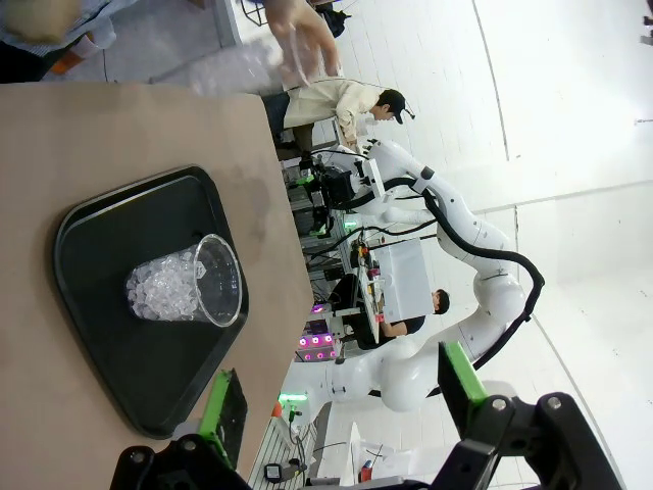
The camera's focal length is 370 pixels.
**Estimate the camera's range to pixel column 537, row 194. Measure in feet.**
11.8

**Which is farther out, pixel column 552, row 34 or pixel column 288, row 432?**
pixel column 552, row 34

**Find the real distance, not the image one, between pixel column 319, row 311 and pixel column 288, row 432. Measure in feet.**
6.4

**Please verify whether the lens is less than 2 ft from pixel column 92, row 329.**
Yes.

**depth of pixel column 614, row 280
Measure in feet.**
11.6

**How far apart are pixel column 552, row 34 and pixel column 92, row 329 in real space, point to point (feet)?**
14.5

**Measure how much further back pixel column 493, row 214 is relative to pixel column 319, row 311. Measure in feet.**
3.0

